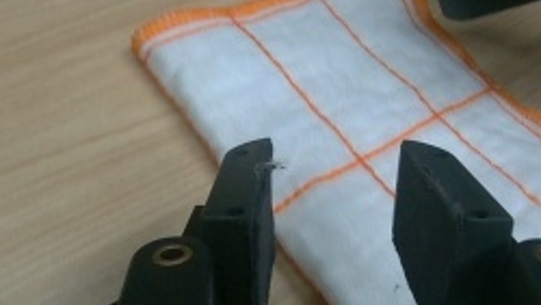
[INFO] viewer distance to the spot at pixel x=403, y=5: 9.5 inches
[INFO] camera depth of the spot at pixel x=165, y=174: 6.4 inches
[INFO] sensor-to-spot at pixel x=83, y=42 distance: 7.6 inches
[INFO] the spot at pixel x=375, y=163 camera range: 7.0 inches
[INFO] camera-to-spot at pixel x=390, y=107 distance: 7.7 inches
